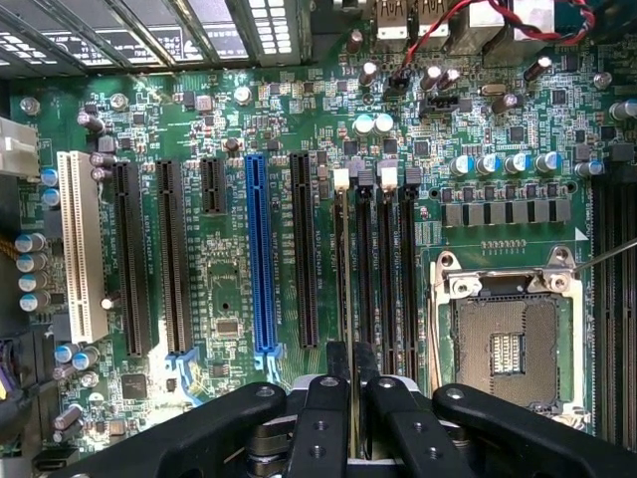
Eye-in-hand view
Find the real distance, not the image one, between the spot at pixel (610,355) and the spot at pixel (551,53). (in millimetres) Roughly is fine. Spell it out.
one hundred forty-eight millimetres
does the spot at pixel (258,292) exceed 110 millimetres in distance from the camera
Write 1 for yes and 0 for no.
1
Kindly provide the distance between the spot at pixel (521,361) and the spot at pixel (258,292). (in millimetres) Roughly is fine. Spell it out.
one hundred thirty-one millimetres
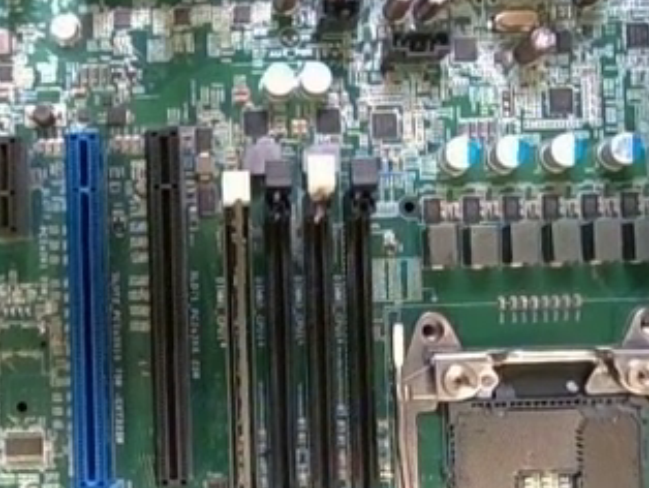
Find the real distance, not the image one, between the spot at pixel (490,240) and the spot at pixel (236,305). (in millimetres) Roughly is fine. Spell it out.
sixty-six millimetres
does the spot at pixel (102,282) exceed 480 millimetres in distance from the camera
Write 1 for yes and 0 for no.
0
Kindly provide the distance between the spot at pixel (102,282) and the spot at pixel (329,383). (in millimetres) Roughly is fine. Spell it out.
sixty-three millimetres
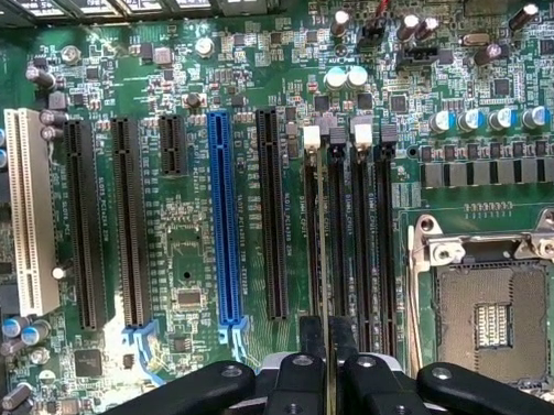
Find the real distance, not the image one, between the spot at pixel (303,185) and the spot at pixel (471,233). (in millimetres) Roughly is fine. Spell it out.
seventy-seven millimetres
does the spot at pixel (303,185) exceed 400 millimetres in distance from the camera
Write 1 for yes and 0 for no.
0
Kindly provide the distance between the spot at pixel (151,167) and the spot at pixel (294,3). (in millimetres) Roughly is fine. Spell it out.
ninety-four millimetres
